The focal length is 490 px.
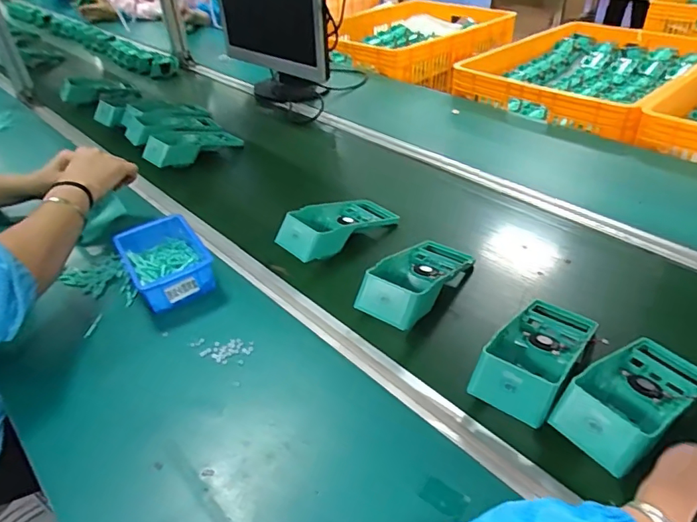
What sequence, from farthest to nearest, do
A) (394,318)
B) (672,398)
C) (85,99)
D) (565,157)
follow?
(85,99)
(565,157)
(394,318)
(672,398)

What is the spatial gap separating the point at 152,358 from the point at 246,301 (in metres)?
0.13

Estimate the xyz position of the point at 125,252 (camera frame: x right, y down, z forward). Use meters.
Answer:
(-0.307, -0.011, 0.693)

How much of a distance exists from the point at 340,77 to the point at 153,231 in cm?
82.0

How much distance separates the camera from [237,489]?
44.9cm

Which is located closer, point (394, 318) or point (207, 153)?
point (394, 318)

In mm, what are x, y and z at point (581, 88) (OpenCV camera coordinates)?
(637, -472, 1332)

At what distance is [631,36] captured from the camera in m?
1.49

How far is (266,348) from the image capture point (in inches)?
23.13

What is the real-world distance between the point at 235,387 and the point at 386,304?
19.8 cm

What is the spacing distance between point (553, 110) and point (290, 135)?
1.966ft

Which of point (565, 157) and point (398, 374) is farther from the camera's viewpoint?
point (565, 157)

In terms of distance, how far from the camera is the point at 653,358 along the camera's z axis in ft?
1.73

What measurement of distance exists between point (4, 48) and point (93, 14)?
2.414ft

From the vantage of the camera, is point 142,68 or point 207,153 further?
point 142,68

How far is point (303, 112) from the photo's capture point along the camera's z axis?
1.20 m

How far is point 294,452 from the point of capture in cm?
47.2

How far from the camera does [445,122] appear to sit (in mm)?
1203

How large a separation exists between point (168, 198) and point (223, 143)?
174 millimetres

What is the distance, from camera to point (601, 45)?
4.848 feet

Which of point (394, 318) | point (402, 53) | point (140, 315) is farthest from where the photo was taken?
point (402, 53)

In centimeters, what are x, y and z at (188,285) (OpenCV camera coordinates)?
(-20.9, 3.3, 65.5)

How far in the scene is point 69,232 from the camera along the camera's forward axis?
63.2cm
